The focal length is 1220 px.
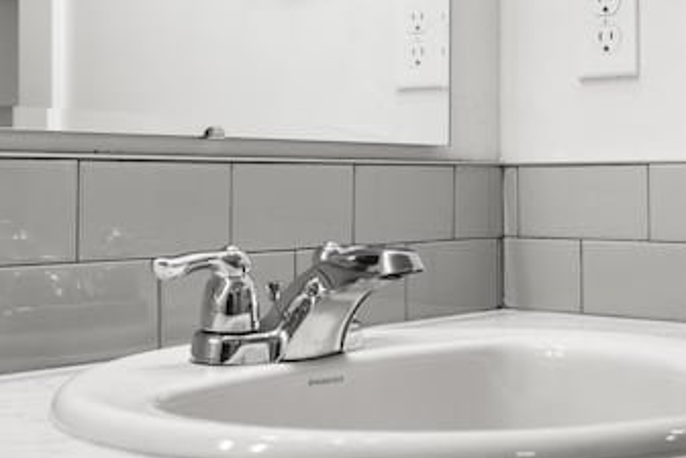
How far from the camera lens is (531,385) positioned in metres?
1.14

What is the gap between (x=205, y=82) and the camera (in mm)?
1155

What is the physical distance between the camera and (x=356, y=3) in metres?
1.37

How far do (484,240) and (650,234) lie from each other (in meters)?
0.21

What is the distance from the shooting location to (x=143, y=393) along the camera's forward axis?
834 millimetres

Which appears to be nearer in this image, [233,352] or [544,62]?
[233,352]

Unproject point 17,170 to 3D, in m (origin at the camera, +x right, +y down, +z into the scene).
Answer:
(-0.26, -0.05, 0.98)

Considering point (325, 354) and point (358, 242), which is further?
point (358, 242)

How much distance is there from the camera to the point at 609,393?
1.08m

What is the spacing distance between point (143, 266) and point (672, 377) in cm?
46

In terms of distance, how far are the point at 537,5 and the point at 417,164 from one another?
10.8 inches

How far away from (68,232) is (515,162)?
67 centimetres

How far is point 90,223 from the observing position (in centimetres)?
104

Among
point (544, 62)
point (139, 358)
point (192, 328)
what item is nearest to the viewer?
point (139, 358)

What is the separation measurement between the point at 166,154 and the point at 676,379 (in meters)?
0.49

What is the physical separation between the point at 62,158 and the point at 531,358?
462mm

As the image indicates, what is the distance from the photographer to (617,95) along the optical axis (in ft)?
4.66

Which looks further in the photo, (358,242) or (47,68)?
(358,242)

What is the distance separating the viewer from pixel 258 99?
1207 mm

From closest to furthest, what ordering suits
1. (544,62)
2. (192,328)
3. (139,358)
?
1. (139,358)
2. (192,328)
3. (544,62)

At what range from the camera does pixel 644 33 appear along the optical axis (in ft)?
4.59

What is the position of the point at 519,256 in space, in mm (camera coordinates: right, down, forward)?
(219, 34, 1508)

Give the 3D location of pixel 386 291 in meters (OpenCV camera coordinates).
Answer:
(0.05, 0.07, 1.35)
